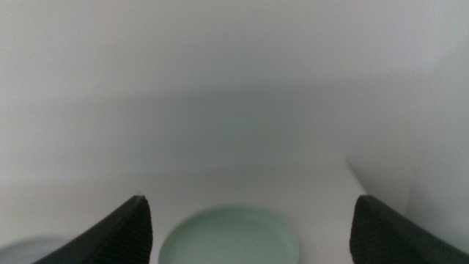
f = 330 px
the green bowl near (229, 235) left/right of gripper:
left
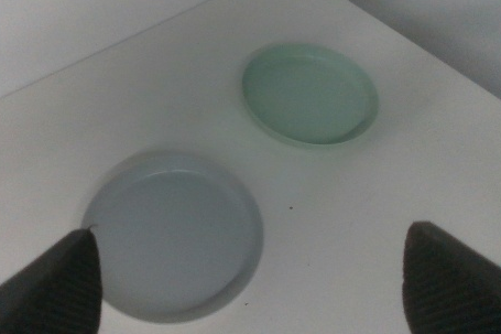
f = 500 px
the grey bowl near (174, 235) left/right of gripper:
left
